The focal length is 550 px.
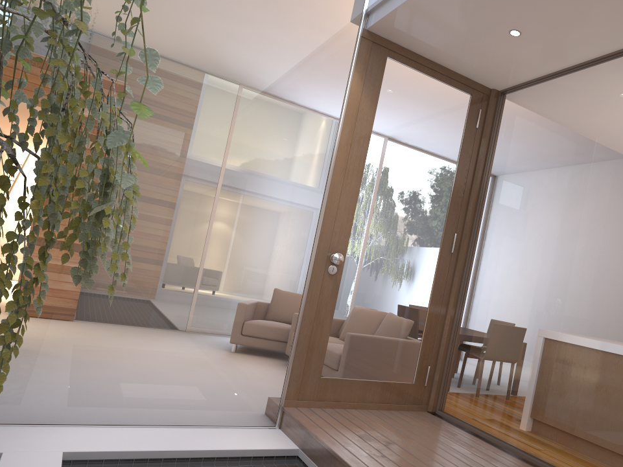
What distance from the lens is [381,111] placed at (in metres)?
3.74

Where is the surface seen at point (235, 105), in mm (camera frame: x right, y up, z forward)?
(-422, 724, 3430)

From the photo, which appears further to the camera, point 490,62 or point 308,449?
point 490,62

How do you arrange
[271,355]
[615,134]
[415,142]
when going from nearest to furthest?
[615,134] < [271,355] < [415,142]

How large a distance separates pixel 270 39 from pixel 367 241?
1347mm

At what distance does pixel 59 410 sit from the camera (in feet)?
10.3

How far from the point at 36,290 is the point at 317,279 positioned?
4.63 ft

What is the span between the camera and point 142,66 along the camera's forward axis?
3.28 metres

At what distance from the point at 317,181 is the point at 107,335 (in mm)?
1422

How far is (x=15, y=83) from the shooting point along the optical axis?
3.11 meters

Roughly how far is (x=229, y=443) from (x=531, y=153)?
8.38ft

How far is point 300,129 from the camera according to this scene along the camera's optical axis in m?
3.55

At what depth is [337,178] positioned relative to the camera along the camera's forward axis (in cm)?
362

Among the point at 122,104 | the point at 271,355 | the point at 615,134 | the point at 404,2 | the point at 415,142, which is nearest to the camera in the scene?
the point at 122,104

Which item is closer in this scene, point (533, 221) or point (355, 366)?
point (533, 221)

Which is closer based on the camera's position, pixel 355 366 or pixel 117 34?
pixel 117 34

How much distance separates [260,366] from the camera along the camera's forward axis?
347 cm

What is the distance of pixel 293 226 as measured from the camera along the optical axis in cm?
354

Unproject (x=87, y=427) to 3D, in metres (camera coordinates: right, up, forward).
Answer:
(-1.10, -1.02, 3.17)

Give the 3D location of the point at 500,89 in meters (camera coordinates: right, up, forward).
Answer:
(1.37, 1.10, 3.99)

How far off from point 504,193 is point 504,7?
1.25 m

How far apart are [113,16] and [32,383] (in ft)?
6.16

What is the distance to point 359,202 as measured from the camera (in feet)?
12.1
